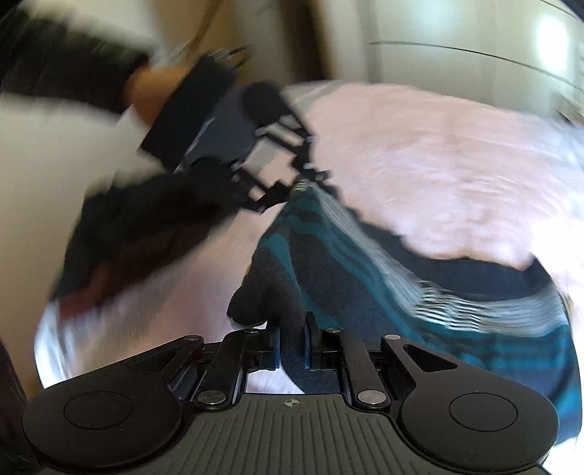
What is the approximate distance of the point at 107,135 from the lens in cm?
128.4

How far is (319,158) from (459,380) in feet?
2.427

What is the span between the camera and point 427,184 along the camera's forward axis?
23.13 inches

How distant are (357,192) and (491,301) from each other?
0.382 metres

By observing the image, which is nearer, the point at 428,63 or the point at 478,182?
the point at 478,182

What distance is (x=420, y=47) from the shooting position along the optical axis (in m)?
1.328

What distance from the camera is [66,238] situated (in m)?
1.179

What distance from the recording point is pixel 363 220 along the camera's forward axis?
54.2 cm

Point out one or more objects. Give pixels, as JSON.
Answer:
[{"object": "dark sleeve", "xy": [65, 69]}]

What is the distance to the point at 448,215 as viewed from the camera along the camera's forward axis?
0.506m

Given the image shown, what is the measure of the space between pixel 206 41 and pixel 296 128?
2.250 m

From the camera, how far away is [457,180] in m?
0.578

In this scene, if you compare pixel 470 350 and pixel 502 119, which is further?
pixel 502 119

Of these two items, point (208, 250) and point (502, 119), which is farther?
point (502, 119)

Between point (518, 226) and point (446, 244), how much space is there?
21.5 cm

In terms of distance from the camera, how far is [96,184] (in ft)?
4.285

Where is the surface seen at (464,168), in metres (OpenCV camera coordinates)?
(0.489, -0.230, 0.607)

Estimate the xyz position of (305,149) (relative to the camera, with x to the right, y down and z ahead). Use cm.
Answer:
(2.1, -11.6, 28.9)
